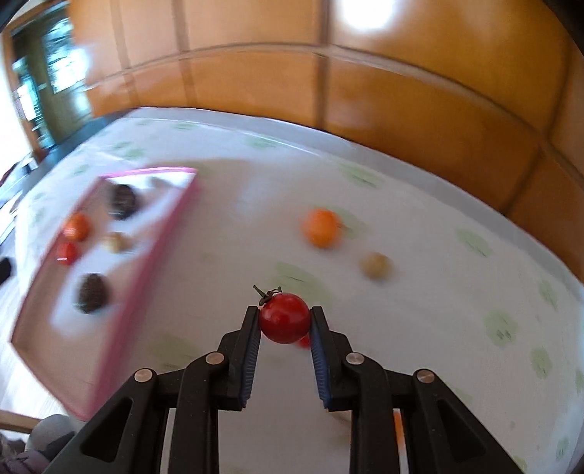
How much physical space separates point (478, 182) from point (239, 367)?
432mm

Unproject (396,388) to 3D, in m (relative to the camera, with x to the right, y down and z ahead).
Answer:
(0.036, 0.050, 0.062)

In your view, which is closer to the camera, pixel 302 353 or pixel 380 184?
pixel 302 353

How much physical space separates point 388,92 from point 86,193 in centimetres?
49.4

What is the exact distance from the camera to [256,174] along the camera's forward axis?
315 millimetres

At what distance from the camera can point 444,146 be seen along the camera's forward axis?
0.307 m

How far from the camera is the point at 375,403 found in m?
0.052

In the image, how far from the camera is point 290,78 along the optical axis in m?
0.376

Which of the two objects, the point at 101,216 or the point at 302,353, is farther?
the point at 101,216

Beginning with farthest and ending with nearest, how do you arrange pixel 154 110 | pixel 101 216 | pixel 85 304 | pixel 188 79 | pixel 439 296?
1. pixel 154 110
2. pixel 188 79
3. pixel 101 216
4. pixel 439 296
5. pixel 85 304

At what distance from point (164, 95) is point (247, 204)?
0.607 m

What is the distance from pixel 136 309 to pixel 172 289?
0.043 m

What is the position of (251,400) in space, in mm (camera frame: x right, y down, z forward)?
(-30, 124, 147)

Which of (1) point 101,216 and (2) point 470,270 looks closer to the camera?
(2) point 470,270

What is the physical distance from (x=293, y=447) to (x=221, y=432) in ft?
0.182

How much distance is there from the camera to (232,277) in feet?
0.708

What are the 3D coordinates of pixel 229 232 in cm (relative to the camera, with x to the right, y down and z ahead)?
(-6.7, -0.5, 24.9)

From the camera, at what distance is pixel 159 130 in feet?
1.435

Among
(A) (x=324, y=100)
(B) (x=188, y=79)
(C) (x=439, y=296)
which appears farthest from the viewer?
(B) (x=188, y=79)

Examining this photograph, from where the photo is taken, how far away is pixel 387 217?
0.271m

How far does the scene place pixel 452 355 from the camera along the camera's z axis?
165mm

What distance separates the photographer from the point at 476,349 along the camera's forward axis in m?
0.165

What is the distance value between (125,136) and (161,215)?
1.317 feet
